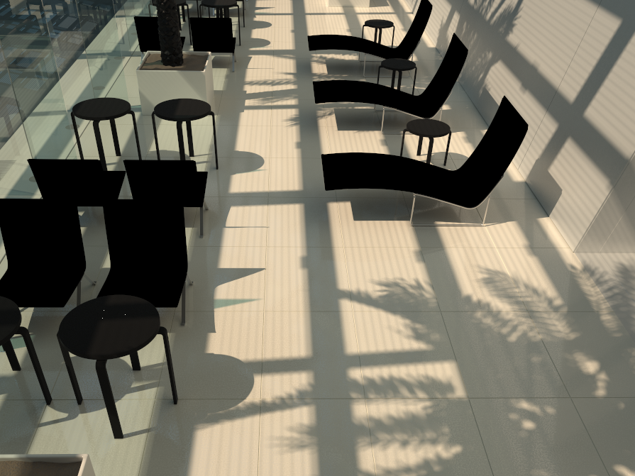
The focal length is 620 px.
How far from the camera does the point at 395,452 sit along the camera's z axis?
14.0 ft

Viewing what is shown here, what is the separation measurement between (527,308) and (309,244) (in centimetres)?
231

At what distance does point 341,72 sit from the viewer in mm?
11858

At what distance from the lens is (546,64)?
8.42 meters

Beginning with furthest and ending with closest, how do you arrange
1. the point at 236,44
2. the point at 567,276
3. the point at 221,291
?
the point at 236,44
the point at 567,276
the point at 221,291

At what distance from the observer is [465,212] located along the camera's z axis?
7.44m

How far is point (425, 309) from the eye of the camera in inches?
227

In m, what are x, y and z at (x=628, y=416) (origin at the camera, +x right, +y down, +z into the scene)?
(2.41, 1.37, 4.67)

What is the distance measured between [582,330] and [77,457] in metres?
4.40

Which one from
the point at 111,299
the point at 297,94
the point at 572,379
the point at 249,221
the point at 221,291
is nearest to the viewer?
the point at 111,299

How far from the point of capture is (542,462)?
4246 mm

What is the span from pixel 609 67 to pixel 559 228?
5.60 feet

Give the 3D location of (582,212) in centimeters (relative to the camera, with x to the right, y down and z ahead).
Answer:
(280, -25, 675)

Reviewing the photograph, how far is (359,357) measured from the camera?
516 centimetres

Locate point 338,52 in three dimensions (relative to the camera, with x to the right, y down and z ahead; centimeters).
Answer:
(41, -357, 1297)

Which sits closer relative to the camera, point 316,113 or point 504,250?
point 504,250

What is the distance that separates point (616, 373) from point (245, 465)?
3.18 m

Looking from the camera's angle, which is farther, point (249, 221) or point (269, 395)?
point (249, 221)

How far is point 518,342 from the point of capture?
5.41 meters

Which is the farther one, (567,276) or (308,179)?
(308,179)

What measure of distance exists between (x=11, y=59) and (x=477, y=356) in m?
5.52

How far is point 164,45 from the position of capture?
965cm

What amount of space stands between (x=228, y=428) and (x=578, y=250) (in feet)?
14.2
